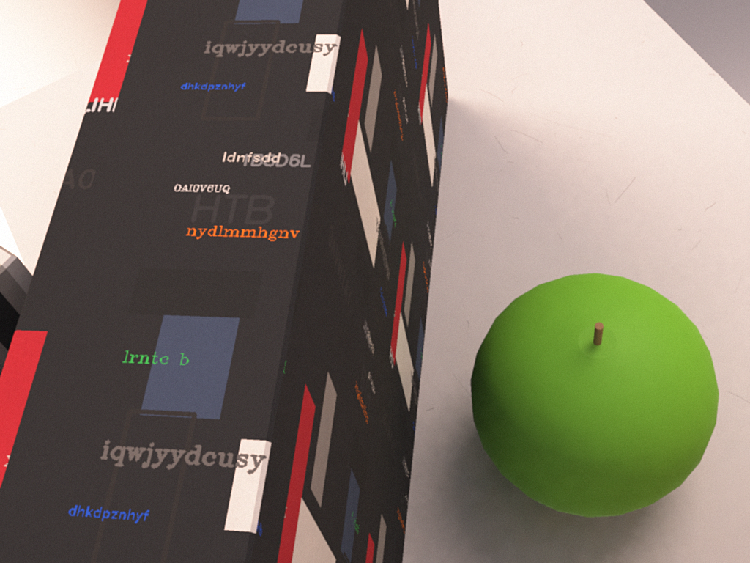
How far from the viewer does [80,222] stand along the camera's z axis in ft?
0.71

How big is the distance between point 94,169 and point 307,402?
0.221 ft

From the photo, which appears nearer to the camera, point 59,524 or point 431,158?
point 59,524

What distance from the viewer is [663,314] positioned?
1.079 feet

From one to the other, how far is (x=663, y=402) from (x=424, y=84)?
0.15m

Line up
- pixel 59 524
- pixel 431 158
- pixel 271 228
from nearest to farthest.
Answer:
pixel 59 524 < pixel 271 228 < pixel 431 158

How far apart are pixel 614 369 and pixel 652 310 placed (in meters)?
0.03

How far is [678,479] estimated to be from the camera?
329 millimetres

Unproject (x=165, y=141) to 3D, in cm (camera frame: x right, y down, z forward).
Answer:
(-4.5, -3.0, 22.6)

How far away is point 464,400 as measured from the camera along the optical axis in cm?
39.6

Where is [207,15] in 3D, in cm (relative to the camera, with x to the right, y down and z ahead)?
(-3.9, -6.2, 24.4)

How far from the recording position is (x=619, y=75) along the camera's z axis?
466 millimetres

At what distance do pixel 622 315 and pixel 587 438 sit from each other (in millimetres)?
40

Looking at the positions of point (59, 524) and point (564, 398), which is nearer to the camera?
point (59, 524)

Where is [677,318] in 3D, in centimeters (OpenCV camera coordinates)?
(9.5, 1.2, 33.1)

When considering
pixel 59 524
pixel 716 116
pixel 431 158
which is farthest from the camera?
pixel 716 116

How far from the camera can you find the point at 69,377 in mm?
199

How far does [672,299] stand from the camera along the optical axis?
40.7 centimetres

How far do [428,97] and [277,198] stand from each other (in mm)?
198

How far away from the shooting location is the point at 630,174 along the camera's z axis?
0.44m

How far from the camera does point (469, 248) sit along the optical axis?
43.0cm

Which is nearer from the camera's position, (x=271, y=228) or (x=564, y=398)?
(x=271, y=228)

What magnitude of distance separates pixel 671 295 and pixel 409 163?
0.12 m
